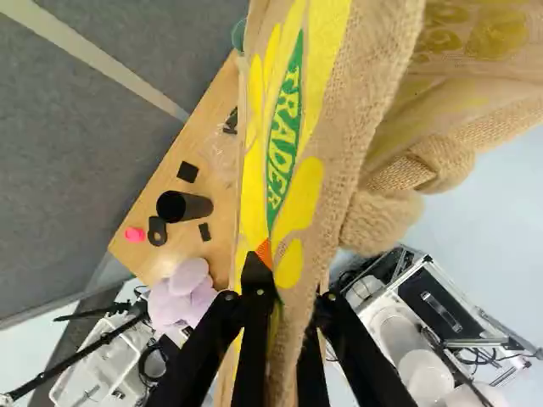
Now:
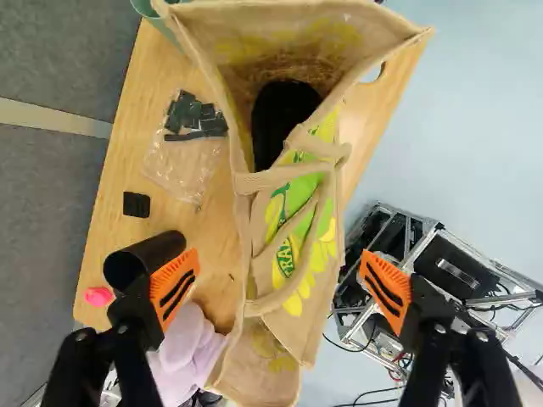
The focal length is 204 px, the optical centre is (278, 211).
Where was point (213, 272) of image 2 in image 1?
[226, 237]
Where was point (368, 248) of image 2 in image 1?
[364, 273]
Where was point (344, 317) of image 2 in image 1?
hidden
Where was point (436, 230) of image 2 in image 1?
[424, 261]
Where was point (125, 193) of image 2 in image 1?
[183, 162]
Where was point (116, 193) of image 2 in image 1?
[176, 161]
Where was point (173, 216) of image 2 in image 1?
[210, 186]
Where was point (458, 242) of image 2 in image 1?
[445, 280]
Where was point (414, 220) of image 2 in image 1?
[409, 252]
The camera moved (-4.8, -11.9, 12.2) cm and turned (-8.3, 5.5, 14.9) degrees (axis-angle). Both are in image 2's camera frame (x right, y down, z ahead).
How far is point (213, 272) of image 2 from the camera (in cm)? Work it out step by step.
Match in image 1: (226, 237)
Lens distortion: small
Corrected for the turn = (226, 237) rotated by (8.3, -5.5, -14.9) degrees = (210, 223)
Shift in y = 223 - 272 = -49 px
Pixels from centre = 223 - 211 = 12 px
Depth = (focal length * move down - pixels from centre * move ahead) / shift = (204 * (-11.9) - 12 * 12.2) / (-49) = (-2427.6 - 146.4) / (-49) = -2574 / (-49) = 52.5 cm
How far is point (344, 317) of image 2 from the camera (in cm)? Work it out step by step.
Match in image 1: hidden, so can't triangulate
Depth ≈ 81.6 cm
